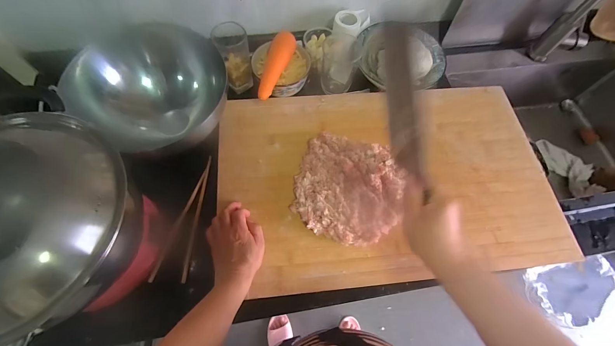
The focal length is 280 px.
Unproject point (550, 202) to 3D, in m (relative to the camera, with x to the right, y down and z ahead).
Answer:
(0.470, 0.057, 0.533)

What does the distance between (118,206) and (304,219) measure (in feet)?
0.915

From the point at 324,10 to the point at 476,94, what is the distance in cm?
38.0

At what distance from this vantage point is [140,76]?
0.513m

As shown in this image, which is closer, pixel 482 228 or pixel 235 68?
pixel 482 228

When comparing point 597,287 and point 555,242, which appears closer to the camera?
point 555,242

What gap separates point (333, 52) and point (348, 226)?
0.389 m

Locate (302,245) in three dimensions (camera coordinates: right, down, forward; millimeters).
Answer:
(-8, 127, 481)

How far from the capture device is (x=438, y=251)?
31.4 centimetres

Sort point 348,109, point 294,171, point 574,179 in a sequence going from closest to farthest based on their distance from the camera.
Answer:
point 294,171 → point 348,109 → point 574,179

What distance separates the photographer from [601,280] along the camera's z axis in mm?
574

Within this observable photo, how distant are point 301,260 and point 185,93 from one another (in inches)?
15.86

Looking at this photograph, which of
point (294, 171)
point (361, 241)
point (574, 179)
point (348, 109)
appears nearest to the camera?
point (361, 241)

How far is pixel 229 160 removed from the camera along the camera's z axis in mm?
536

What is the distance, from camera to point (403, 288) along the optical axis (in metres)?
0.478

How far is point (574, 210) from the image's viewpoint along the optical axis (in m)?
0.557

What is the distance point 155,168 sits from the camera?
0.638m

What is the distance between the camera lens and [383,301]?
1132 mm

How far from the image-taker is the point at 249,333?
103.1 centimetres

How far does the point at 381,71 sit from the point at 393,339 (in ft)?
3.360

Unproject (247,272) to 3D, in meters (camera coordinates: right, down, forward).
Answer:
(-0.093, 0.153, 0.424)

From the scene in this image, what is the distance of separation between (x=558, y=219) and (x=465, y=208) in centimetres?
18.0

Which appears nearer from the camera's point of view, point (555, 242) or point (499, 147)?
point (555, 242)
